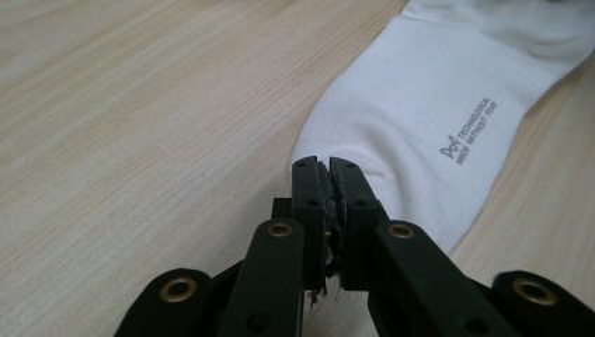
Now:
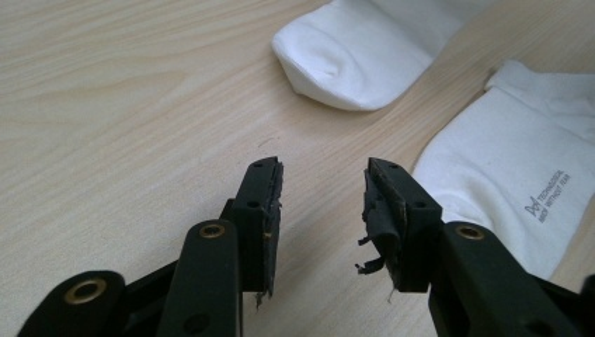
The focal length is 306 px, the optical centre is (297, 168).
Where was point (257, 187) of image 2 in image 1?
on the gripper
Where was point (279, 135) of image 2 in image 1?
[134, 112]
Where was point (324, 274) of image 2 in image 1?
hidden
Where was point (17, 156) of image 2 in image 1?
out of view
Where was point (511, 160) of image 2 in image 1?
[426, 96]
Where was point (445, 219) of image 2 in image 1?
hidden
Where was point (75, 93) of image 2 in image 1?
out of view
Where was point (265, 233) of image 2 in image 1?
on the gripper
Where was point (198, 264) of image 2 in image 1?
on the gripper
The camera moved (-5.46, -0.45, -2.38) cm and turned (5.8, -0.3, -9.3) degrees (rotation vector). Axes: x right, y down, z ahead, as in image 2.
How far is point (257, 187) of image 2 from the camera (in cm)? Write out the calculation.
Same point in image 1: it moves with the camera, so can't triangulate
Depth ≈ 7.8 cm
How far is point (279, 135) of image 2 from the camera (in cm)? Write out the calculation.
Same point in image 1: (134, 112)
Lens distortion: small
Without the rotation = (134, 112) rotated by (-5.8, 0.3, 9.3) degrees = (147, 119)
Parallax in x = 147 - 279 = -132 px
Pixels from centre = 147 - 297 = -150 px
Depth = (focal length · move right - pixels from centre · move ahead) / parallax = (306 · (-5.46) - (-150) · (-2.38)) / (-132) = (-1670.76 - 357) / (-132) = -2027.76 / (-132) = 15.4 cm
